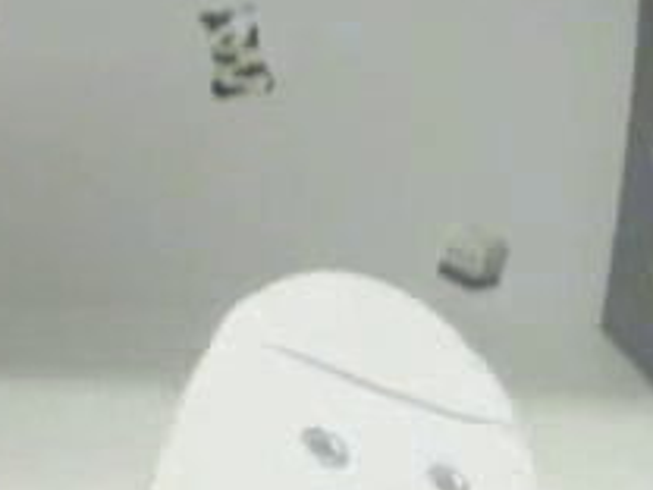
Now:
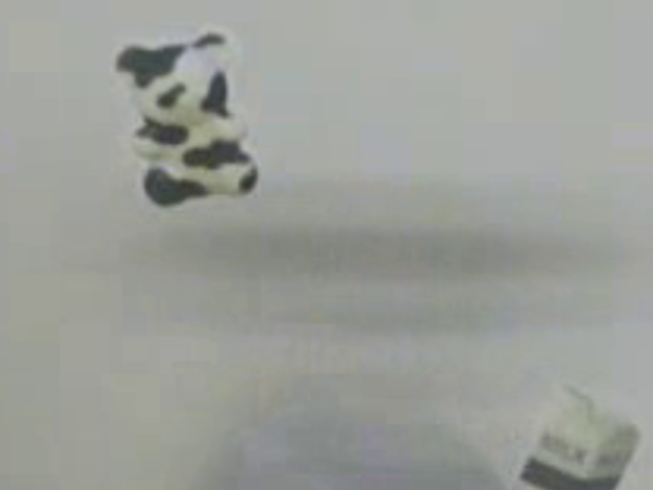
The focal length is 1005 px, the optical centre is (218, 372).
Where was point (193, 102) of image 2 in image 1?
[239, 41]
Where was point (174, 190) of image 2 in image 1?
[227, 90]
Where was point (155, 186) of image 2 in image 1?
[216, 88]
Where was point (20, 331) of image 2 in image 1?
[133, 175]
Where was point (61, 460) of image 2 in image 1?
[152, 259]
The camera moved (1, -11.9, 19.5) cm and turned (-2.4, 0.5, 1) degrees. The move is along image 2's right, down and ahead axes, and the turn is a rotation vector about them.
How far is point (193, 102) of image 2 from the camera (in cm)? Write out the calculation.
Same point in image 1: (239, 41)
Lens distortion: too large to triangulate
Depth ≈ 26.2 cm
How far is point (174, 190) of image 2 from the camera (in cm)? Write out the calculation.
Same point in image 1: (227, 90)
Lens distortion: too large to triangulate
Depth ≈ 27.3 cm
